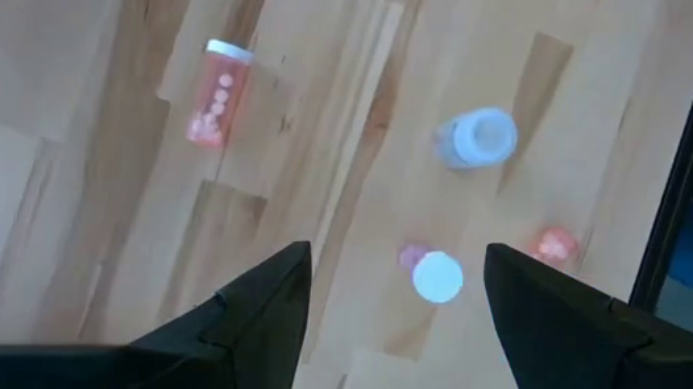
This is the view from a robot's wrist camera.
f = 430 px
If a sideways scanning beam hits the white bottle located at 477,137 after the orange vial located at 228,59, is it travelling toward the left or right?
Right.

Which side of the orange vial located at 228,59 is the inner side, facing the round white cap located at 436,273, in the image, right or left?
Right.

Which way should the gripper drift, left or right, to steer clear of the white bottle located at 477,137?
Left.

